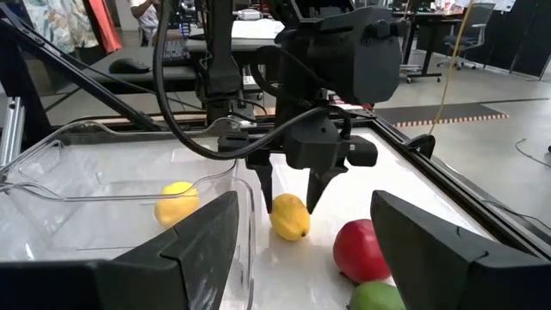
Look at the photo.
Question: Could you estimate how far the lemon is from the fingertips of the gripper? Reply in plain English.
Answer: Measured from the fingertips, the lemon is 25.7 cm away.

